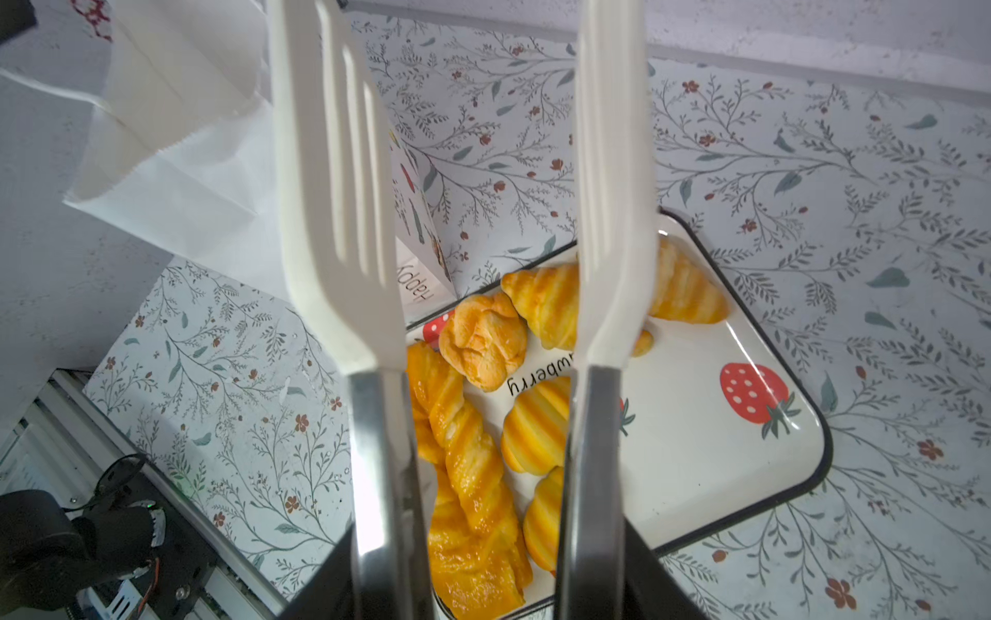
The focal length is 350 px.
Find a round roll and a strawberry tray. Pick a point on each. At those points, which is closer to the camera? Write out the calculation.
Round roll: at (483, 339), depth ≈ 33.6 cm
Strawberry tray: at (724, 456), depth ≈ 29.7 cm
Comparison: 29.7 < 33.6
Answer: strawberry tray
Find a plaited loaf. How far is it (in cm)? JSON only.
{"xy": [471, 483], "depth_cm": 30.1}
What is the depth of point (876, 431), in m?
0.282
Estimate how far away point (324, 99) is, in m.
0.067
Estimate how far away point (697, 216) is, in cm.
36.9
